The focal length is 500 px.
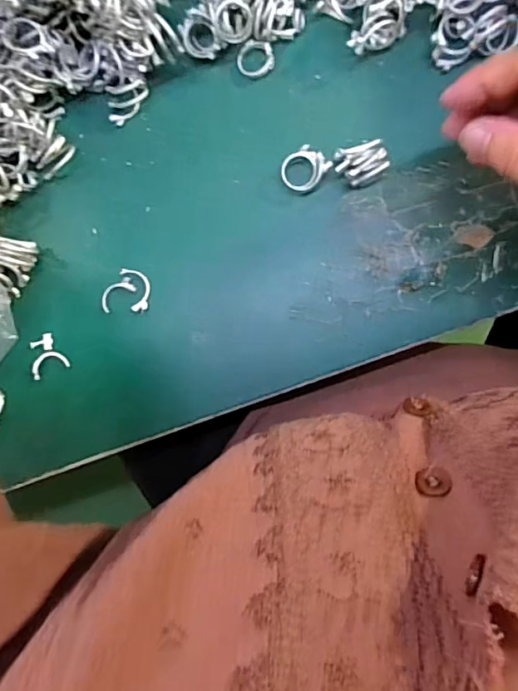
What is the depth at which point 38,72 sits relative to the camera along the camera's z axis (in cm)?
29.7

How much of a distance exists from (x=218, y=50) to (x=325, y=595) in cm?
29.4

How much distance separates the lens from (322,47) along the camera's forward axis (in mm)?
298

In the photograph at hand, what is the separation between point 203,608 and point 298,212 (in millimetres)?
224

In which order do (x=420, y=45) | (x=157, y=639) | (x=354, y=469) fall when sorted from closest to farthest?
(x=157, y=639) < (x=354, y=469) < (x=420, y=45)

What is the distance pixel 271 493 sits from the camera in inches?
7.26

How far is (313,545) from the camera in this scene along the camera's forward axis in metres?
0.164

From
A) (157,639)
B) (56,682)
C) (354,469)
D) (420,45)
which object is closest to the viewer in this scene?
(56,682)

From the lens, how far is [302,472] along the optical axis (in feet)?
0.627

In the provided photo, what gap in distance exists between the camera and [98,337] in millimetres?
316

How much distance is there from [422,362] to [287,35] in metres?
0.233

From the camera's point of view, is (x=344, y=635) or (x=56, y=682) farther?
(x=344, y=635)

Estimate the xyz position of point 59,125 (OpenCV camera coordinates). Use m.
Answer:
(-0.128, -0.143, 0.315)

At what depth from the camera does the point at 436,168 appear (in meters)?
0.291

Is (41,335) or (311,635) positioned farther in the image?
(41,335)

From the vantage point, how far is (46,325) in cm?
31.8

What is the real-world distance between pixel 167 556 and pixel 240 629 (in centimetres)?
3.1

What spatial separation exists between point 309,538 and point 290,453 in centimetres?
4.1

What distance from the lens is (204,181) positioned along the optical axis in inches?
12.19

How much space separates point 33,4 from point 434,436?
31.6 centimetres

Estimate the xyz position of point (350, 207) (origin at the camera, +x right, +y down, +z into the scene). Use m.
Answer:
(0.055, -0.085, 0.299)

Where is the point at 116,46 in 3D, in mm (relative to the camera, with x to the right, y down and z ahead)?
(-83, -176, 284)

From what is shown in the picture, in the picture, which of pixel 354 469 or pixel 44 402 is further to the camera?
pixel 44 402
